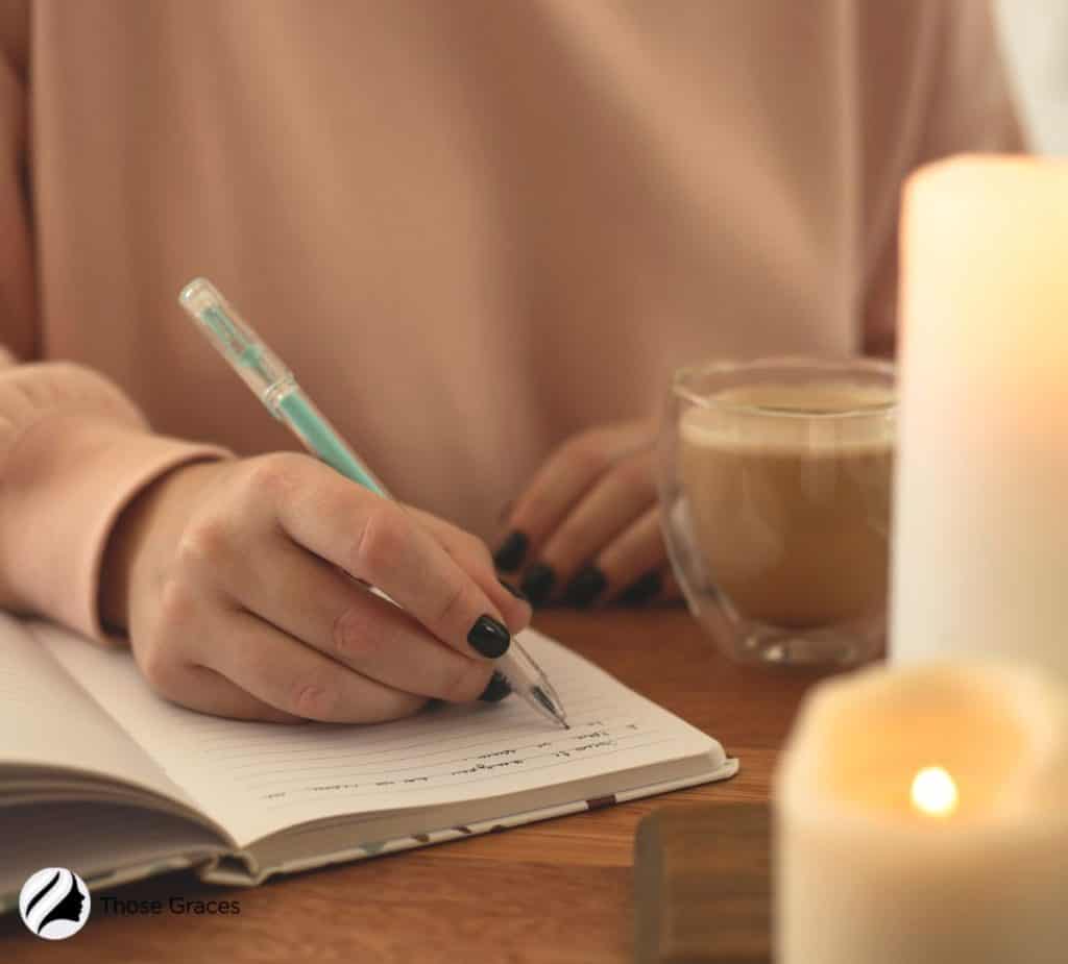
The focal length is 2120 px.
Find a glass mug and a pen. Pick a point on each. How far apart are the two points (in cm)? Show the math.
Glass mug: pixel (782, 505), depth ≈ 55.3 cm
Pen: pixel (329, 447), depth ≈ 54.6 cm
Offset across the image ≈ 11.8 cm
Depth offset = 55.3 - 54.6 = 0.7 cm
Distance = √(offset across the image² + depth offset²) = √(11.8² + 0.7²) = 11.8 cm
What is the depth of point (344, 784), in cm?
47.7
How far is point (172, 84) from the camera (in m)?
0.711
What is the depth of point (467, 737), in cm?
50.9
